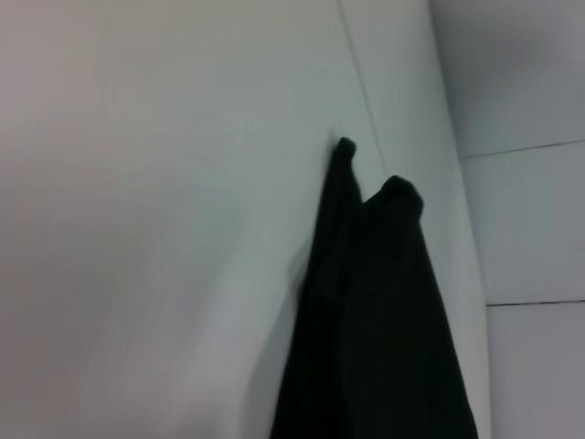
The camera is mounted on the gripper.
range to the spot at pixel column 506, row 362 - 1175 millimetres
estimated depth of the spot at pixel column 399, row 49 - 625 millimetres
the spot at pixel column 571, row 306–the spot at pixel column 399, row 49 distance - 850 millimetres
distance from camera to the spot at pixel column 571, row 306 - 1211 millimetres
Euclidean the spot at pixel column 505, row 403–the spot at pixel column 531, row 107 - 577 millimetres
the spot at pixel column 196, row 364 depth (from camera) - 176 millimetres
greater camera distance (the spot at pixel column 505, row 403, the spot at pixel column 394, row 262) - The spot at pixel column 505, row 403
